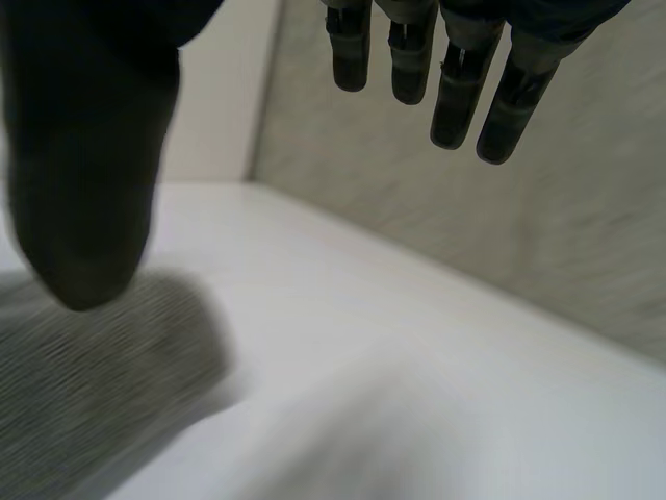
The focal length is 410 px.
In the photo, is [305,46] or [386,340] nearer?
[386,340]

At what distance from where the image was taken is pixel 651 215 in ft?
1.722

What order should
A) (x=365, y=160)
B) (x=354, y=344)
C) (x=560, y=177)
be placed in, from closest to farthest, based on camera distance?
1. (x=354, y=344)
2. (x=560, y=177)
3. (x=365, y=160)

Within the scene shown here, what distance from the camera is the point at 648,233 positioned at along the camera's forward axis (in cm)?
52.9

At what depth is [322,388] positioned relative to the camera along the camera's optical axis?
0.361 meters

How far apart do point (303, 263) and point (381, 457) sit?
0.338m

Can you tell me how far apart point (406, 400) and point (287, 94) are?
2.213 ft

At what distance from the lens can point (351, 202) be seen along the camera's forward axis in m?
0.788

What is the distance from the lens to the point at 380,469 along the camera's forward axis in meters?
0.297

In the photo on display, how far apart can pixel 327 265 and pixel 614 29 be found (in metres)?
0.492

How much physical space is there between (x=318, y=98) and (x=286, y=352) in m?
0.566

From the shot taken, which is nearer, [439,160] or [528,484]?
[528,484]

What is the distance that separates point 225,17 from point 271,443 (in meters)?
0.738

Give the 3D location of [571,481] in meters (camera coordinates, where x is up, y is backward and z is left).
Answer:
(-0.196, -0.338, -0.202)

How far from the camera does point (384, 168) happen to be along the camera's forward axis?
738mm

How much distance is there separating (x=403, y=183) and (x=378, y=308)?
280mm

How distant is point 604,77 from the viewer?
537mm

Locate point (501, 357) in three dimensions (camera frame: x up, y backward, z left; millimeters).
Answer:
(-135, -494, -208)

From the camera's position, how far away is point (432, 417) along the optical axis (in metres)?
0.364

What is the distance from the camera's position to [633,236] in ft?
1.767

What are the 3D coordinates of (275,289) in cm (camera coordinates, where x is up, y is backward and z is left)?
(-5.3, -51.0, 6.7)

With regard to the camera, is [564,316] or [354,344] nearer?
[354,344]

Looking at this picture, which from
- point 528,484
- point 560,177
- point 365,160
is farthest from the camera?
point 365,160
